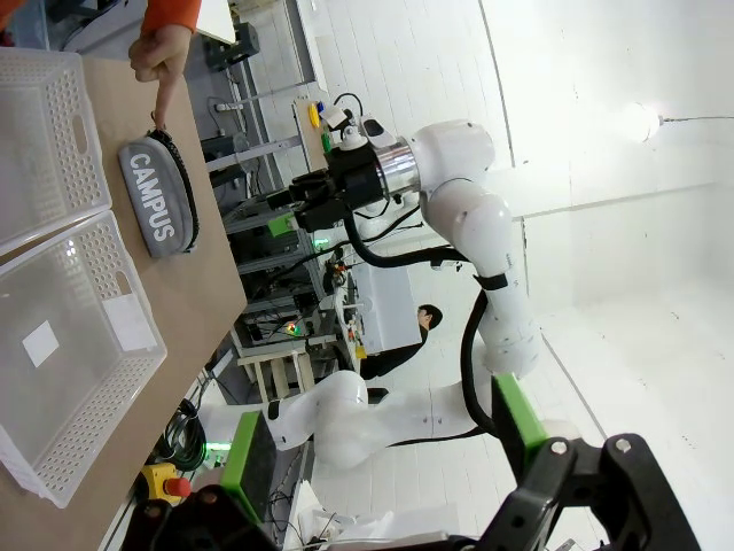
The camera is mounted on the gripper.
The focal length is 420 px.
[request] From where the camera sits, does the surface at (531, 176) lie nearer than the pencil case at (162, 206)?
[A] No [B] Yes
[reply] A
[request] the depth at the surface at (613, 304)?
[A] 14.0 feet [B] 8.1 feet
[reply] A
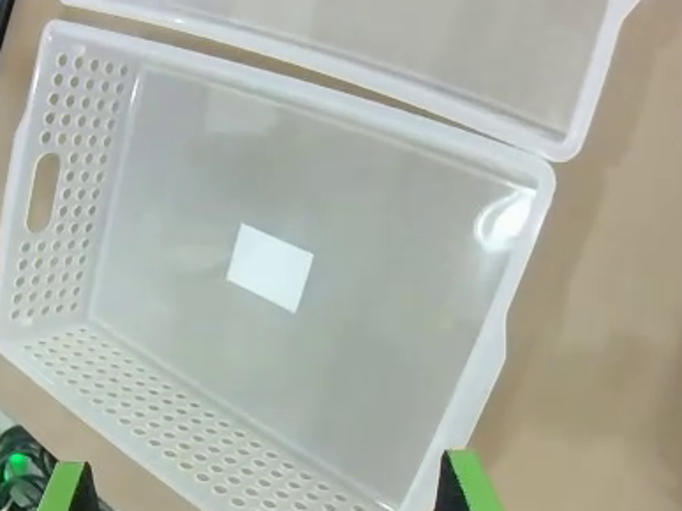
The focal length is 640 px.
[request] From where the camera sits, does the surface at (244, 256) lie nearer than the surface at (508, 173)?
[A] Yes [B] No
[reply] B
[request] the depth at the surface at (316, 385)?
[A] 0.5 feet [B] 1.1 feet [C] 0.2 feet
[reply] B
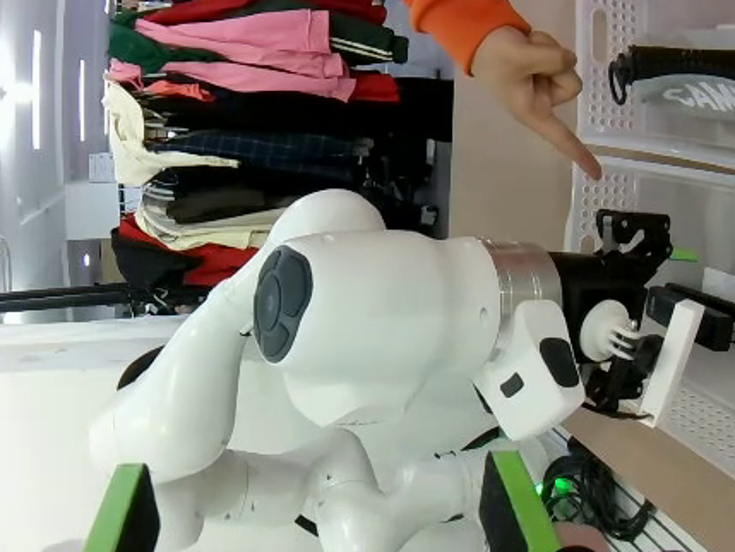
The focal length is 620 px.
[request] From where the camera sits, does the pencil case at (720, 74) lie nearer than the surface at (672, 144)?
[A] No [B] Yes
[reply] B
[request] the depth at the surface at (189, 72)?
[A] 5.6 feet [B] 9.9 feet
[reply] A
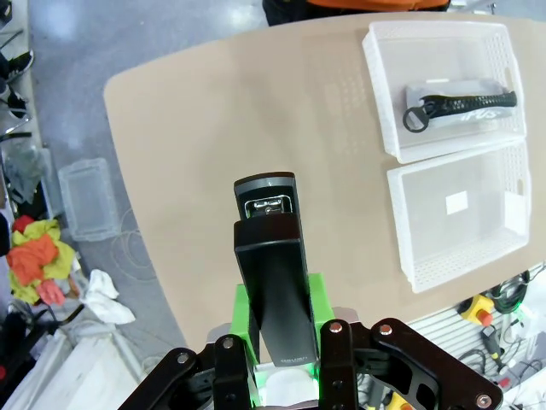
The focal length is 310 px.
[request] From where the camera sits, does the small black stapler at (269, 273) lie nearer than the surface at (476, 219)?
[A] No [B] Yes
[reply] B
[request] the depth at the surface at (260, 238)?
[A] 0.2 feet [B] 0.6 feet [C] 1.0 feet [D] 0.4 feet
[reply] D
